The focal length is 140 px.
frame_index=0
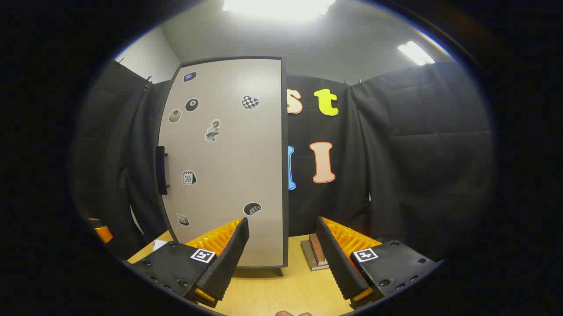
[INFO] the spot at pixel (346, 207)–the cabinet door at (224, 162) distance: 849 mm
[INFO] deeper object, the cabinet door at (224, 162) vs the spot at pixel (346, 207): the spot at pixel (346, 207)
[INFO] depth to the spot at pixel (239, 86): 335 mm
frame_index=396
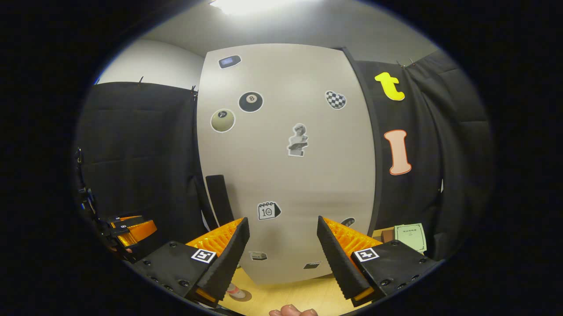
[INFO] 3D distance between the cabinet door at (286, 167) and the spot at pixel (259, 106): 161 mm
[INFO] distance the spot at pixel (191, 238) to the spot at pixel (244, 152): 872 mm
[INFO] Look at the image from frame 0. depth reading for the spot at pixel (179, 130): 302 mm
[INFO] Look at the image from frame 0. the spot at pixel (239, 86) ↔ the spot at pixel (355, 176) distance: 839 mm
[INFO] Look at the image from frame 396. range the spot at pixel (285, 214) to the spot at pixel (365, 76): 1056 mm
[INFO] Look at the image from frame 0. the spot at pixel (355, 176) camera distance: 810 mm
